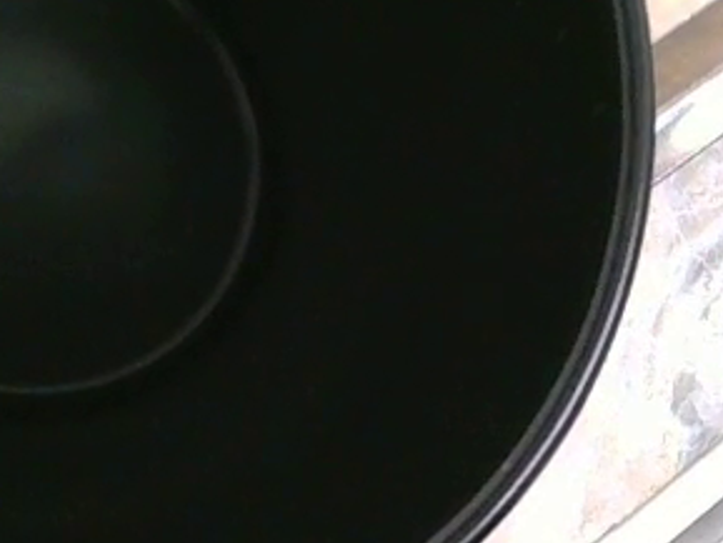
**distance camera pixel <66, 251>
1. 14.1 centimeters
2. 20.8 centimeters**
1. 14.1 centimeters

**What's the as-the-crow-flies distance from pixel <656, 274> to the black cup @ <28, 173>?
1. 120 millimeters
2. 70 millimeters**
1. 120 millimeters

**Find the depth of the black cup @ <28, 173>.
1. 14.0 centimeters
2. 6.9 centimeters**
1. 14.0 centimeters

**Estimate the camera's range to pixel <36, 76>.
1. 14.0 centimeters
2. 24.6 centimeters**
1. 14.0 centimeters

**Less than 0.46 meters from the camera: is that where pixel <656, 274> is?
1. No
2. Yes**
2. Yes

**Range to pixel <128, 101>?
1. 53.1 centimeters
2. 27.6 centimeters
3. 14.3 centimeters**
3. 14.3 centimeters

